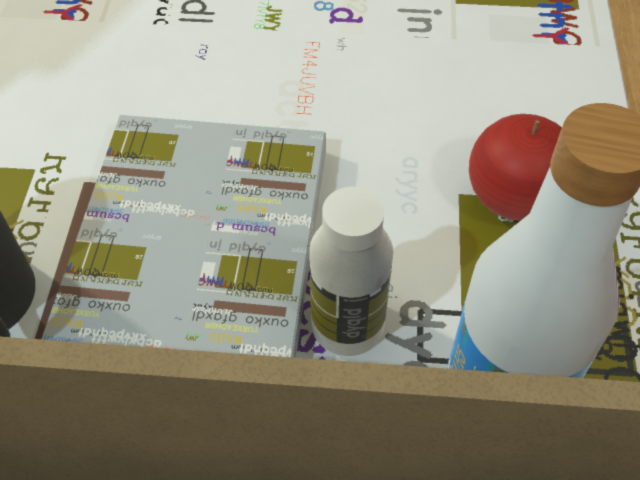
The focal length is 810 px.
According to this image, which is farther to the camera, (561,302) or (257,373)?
(561,302)

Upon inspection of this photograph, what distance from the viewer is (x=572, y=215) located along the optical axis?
273mm

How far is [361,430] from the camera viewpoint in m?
0.30

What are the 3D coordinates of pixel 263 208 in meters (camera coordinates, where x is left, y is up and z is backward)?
(0.035, 0.020, -0.507)

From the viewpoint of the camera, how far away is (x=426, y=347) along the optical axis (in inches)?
18.70

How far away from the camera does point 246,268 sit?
0.48 m

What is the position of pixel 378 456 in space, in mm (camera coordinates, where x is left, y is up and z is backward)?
(-23, -86, -325)

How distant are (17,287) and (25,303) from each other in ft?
0.06

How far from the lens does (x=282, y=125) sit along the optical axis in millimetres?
576

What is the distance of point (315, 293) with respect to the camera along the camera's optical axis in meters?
0.43

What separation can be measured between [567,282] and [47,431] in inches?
8.42

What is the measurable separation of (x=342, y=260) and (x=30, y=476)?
0.589 ft

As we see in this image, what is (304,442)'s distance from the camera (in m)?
0.32

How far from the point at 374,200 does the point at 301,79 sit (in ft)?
0.76

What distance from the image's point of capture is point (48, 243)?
0.52m

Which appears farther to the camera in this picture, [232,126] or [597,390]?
[232,126]

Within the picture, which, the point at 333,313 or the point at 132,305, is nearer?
the point at 333,313
